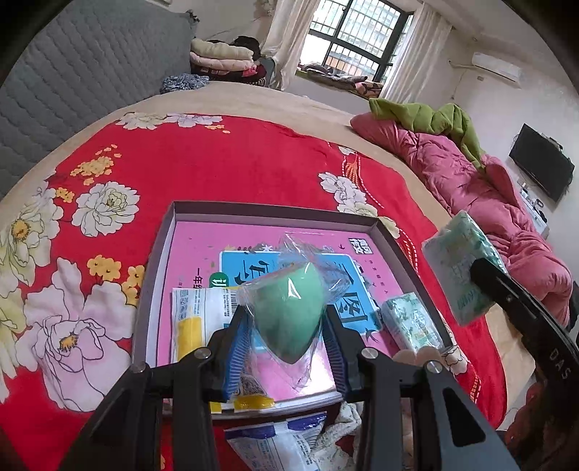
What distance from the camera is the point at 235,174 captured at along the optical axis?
1.142 feet

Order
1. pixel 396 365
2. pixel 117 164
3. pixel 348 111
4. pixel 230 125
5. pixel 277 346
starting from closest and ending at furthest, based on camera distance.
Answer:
pixel 396 365, pixel 277 346, pixel 117 164, pixel 230 125, pixel 348 111

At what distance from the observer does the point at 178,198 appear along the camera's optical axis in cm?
27.3

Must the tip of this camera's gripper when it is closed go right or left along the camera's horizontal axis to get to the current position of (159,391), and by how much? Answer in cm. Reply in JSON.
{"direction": "left", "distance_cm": 4.6}

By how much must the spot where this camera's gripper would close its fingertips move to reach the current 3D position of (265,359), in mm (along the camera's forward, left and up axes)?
(37, 18, -53)

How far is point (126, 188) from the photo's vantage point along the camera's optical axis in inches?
9.83

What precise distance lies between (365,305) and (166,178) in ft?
1.075

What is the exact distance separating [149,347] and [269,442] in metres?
0.114

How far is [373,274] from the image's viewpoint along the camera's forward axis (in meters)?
0.278

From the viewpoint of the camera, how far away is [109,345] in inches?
5.03

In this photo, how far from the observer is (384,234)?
31.5cm

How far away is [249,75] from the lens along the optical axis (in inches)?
50.92

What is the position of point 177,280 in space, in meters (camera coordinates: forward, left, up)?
(0.198, 0.107, -0.026)

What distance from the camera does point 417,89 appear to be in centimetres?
200.1

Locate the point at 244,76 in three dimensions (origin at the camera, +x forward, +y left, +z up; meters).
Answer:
(1.274, 0.322, 1.348)

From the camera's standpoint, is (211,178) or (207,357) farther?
(211,178)

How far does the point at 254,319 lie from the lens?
0.106 meters

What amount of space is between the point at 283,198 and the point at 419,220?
32.8 centimetres

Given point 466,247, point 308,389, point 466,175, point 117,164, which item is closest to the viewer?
point 466,247

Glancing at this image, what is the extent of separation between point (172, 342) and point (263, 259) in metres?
0.134

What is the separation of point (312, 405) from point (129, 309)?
16.8cm

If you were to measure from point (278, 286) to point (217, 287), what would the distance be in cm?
10.2

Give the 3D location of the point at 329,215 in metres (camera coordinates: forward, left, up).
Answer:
(0.308, -0.060, 0.054)

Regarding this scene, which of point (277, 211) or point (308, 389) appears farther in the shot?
point (277, 211)

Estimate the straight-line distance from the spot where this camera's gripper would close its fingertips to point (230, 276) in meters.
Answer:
0.107

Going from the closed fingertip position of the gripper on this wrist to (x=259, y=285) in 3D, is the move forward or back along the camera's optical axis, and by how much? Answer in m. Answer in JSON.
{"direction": "back", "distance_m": 0.021}

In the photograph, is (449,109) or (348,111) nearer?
(449,109)
